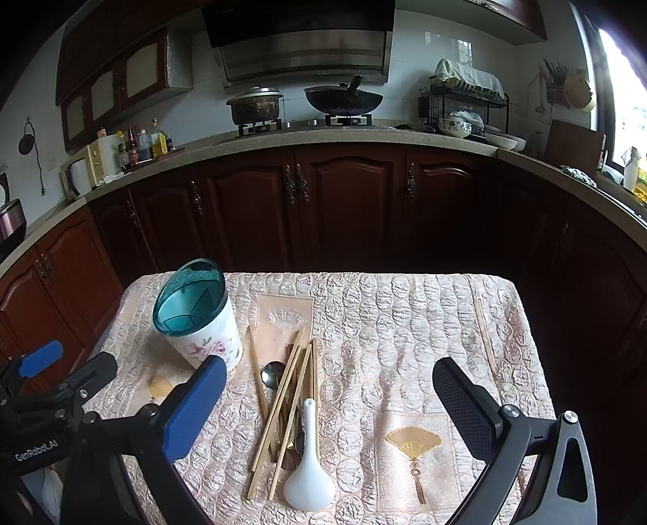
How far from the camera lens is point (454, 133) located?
821mm

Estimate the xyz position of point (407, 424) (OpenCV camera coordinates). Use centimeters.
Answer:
(10.1, 17.7, 26.9)

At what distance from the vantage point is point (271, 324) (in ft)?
1.376

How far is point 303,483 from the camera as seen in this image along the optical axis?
0.208m

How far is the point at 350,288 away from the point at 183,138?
1.524 metres

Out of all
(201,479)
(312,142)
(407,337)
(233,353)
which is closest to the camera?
(201,479)

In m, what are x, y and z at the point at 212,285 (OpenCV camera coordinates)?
(-0.173, 0.000, 0.346)

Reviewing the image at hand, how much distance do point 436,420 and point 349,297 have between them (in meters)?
0.241

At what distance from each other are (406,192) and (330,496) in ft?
3.076

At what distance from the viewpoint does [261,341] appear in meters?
0.396

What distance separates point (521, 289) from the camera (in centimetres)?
68.7

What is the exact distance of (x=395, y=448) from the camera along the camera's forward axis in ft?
0.802

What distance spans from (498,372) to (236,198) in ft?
3.226

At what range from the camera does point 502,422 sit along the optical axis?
57mm

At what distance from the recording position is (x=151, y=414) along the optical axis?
0.061 metres

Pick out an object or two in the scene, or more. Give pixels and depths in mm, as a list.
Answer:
- metal spoon (273, 373): 343 mm
- white ceramic spoon (309, 476): 214 mm

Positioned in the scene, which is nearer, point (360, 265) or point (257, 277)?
point (257, 277)

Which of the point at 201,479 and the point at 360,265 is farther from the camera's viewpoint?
the point at 360,265
